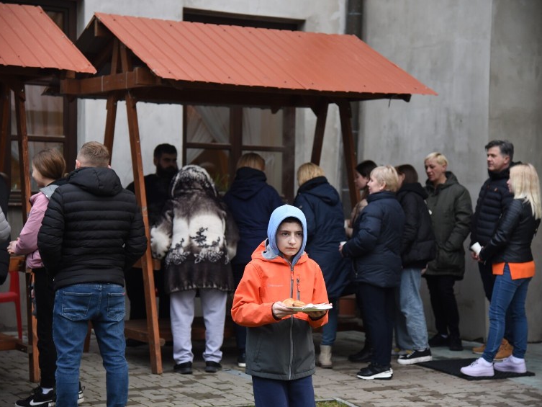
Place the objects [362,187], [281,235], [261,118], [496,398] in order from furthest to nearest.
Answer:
[261,118]
[362,187]
[496,398]
[281,235]

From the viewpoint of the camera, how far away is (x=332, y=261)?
322 inches

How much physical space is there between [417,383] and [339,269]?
3.88 ft

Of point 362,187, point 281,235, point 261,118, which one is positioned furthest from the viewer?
point 261,118

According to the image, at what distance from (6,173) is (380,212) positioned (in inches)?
167

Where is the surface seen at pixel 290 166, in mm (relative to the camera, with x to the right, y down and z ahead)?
(234, -451, 11507)

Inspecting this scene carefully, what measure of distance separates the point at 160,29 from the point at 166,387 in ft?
10.0

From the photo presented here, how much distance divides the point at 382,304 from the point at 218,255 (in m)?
1.43

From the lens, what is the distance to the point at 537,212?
7.76 m

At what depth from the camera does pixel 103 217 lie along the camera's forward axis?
5735 millimetres

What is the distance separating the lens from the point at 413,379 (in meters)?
7.87

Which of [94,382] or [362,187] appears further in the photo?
[362,187]

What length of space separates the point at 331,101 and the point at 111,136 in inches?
93.0

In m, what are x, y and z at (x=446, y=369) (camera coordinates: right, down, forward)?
(1.51, 1.43, 8.21)

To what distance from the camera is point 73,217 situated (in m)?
5.65

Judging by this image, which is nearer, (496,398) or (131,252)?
(131,252)

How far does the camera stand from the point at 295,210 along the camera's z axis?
4.73 meters

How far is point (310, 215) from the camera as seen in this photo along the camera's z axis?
811 cm

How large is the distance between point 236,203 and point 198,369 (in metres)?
1.47

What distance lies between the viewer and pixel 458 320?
31.5ft

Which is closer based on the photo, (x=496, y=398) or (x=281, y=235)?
(x=281, y=235)

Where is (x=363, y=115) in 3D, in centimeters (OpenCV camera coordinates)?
(111, -106, 1146)

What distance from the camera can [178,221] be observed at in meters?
7.96
